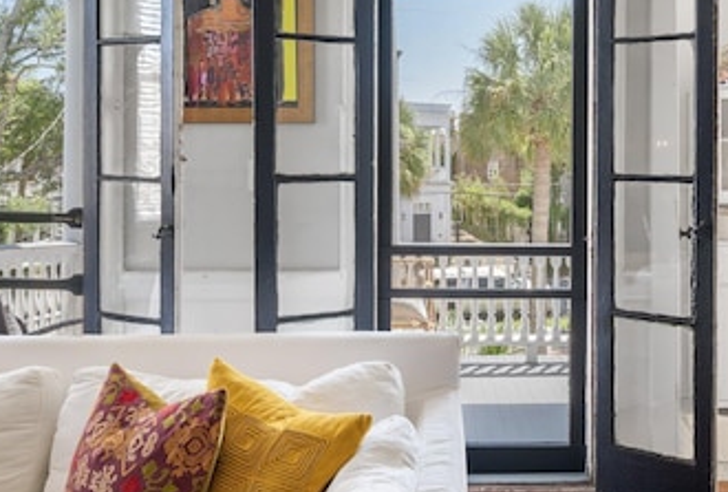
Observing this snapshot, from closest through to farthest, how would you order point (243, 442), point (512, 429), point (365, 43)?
point (243, 442) < point (365, 43) < point (512, 429)

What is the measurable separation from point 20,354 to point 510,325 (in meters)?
1.80

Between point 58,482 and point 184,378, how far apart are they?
0.41m

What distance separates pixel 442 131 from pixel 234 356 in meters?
1.38

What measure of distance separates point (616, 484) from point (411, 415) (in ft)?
4.18

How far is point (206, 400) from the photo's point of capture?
167cm

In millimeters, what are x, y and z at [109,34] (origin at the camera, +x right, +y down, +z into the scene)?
(-907, -761, 2926)

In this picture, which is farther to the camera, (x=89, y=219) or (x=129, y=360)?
(x=89, y=219)

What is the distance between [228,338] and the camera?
2.26m

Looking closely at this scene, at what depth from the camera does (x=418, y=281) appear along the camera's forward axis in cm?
328

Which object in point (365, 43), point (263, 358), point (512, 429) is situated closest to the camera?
point (263, 358)

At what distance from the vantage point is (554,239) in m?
3.20

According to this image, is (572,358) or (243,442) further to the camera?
(572,358)

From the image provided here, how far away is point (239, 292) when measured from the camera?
310 centimetres

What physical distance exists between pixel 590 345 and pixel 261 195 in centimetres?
138

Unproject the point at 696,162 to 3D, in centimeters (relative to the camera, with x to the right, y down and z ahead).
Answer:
(115, -29, 273)

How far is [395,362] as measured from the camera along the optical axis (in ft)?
7.29

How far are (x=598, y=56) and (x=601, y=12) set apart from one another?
0.53ft

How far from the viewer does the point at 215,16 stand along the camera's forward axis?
3.02 meters

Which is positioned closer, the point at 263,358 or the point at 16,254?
the point at 263,358

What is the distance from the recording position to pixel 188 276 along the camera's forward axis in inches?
122

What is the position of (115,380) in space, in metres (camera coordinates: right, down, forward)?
(-0.54, 0.29, 1.85)

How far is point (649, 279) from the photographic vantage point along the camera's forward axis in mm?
2924
